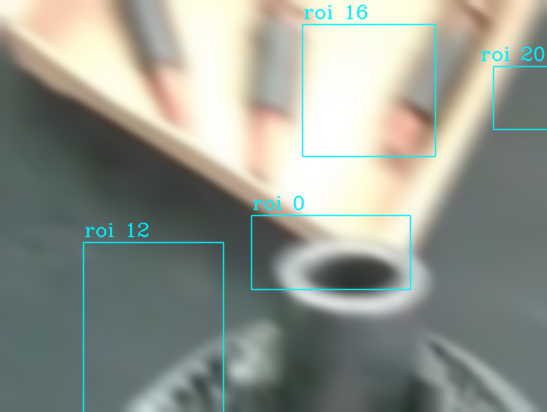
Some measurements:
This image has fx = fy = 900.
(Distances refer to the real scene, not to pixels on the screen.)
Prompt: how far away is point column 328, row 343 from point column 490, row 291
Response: 0.259 m

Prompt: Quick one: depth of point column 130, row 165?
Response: 0.355 m

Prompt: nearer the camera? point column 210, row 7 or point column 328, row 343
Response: Point column 328, row 343

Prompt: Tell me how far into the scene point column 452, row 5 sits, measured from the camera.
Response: 0.369 m

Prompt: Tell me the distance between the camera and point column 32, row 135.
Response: 0.353 m

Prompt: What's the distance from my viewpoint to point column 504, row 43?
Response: 0.339 m

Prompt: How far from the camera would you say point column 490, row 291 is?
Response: 0.360 m

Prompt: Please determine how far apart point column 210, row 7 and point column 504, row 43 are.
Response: 0.116 m

